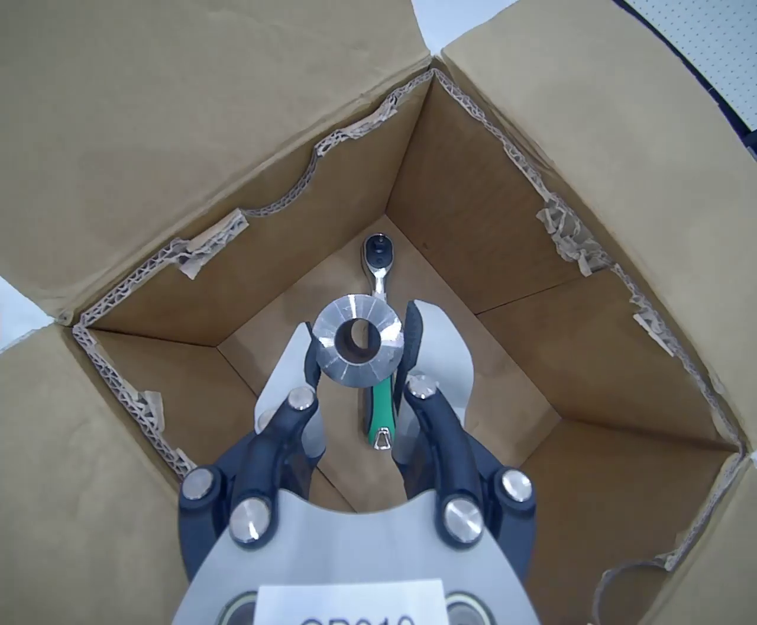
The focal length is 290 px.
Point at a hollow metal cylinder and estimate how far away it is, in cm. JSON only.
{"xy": [353, 365], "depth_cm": 10.9}
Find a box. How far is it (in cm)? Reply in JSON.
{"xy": [201, 170], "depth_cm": 13.3}
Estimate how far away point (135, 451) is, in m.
0.120
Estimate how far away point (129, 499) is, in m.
0.112
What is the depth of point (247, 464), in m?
0.070
